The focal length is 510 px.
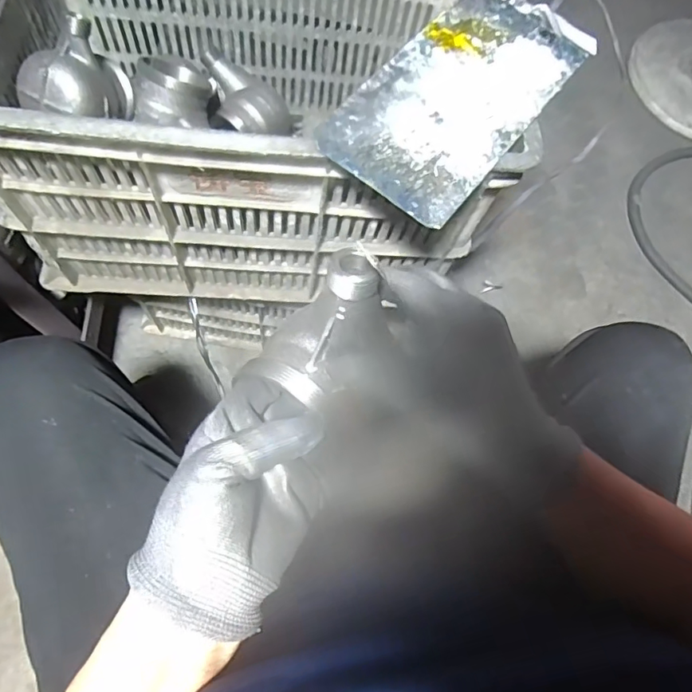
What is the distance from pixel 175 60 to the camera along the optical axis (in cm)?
61.2

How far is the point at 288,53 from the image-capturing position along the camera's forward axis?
62.2cm

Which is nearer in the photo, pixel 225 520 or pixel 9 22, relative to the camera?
pixel 225 520

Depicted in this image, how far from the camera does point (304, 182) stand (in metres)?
0.416

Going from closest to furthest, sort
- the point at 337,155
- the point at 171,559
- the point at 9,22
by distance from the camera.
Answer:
the point at 171,559
the point at 337,155
the point at 9,22

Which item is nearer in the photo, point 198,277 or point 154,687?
point 154,687

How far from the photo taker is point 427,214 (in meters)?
0.357

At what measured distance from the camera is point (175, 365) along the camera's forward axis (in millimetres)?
839

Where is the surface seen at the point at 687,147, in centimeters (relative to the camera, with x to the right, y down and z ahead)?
(72.6, -42.1, 108.7)

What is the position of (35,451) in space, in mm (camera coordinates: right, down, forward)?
(-216, 74, 356)

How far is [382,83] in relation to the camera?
393 millimetres

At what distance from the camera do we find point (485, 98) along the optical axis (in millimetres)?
396

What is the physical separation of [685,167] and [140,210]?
1.106m

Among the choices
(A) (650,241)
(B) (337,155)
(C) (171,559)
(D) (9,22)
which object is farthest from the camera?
(A) (650,241)

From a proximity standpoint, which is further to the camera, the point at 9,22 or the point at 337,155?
the point at 9,22

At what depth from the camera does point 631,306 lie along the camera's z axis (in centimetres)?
95.8

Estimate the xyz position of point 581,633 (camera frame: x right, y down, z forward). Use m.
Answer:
(0.101, 0.123, 0.218)

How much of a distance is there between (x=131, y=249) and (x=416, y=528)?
0.411 metres

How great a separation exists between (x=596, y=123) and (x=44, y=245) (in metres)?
1.085

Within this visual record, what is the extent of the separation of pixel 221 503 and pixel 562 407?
0.340 metres

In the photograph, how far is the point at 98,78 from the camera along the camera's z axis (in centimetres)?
47.8

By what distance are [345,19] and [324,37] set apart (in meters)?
0.031

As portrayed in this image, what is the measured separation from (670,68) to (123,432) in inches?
52.54
